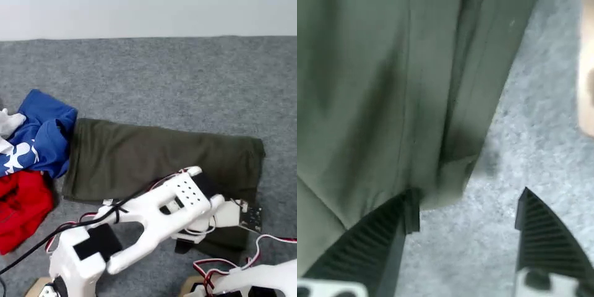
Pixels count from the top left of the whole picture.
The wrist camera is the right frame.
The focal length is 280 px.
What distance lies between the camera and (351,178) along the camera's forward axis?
12.3 cm

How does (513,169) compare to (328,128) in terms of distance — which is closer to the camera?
(328,128)

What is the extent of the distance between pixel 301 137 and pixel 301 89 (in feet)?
0.06

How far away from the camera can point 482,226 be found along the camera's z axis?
152 mm

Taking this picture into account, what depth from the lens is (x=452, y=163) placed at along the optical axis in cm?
12.8

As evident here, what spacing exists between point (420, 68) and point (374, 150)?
0.04 m

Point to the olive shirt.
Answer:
[349, 93]

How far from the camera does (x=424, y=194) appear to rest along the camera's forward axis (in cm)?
12.9

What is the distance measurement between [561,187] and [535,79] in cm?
5.9

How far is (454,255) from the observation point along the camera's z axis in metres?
0.16

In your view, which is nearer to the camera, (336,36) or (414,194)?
(336,36)

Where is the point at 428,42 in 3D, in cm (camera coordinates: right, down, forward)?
(-0.6, -4.0, 10.6)

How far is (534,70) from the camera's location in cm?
11.7

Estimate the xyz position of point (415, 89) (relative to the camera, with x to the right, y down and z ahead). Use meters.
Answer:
(-0.012, -0.023, 0.110)

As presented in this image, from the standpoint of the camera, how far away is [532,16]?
0.11m

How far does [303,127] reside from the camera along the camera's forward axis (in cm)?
11.0
